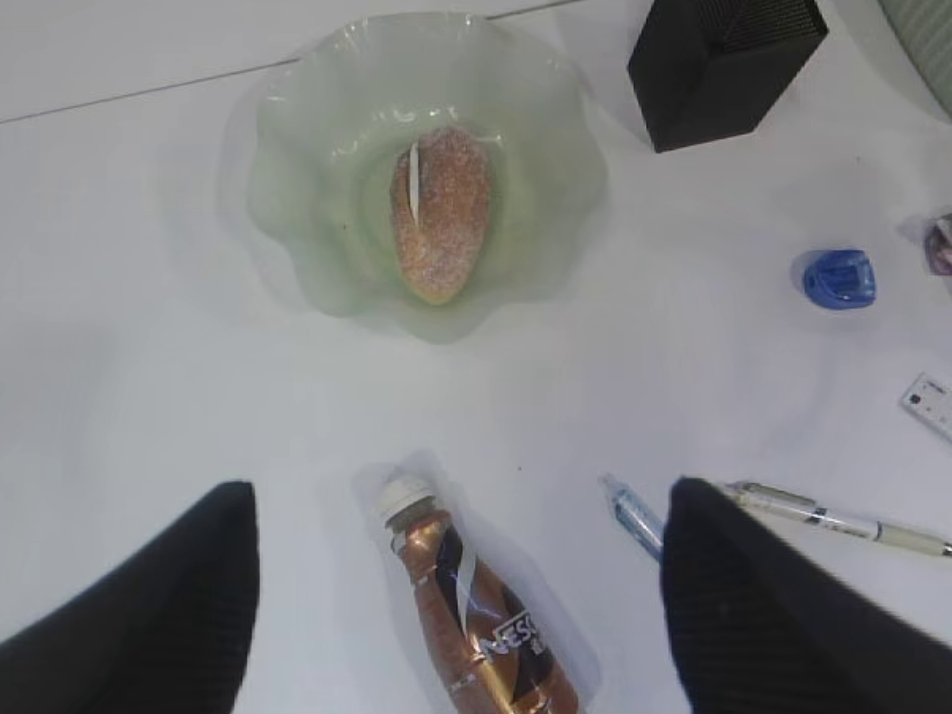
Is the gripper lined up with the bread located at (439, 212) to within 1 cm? No.
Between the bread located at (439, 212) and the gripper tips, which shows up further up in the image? The bread located at (439, 212).
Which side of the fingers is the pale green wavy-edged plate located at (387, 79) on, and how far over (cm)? Left by 4 cm.
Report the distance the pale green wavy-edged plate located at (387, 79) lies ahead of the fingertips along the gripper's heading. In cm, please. Roughly 44 cm.
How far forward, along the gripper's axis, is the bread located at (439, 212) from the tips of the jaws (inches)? Roughly 14 in.
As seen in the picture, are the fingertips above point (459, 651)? Yes.
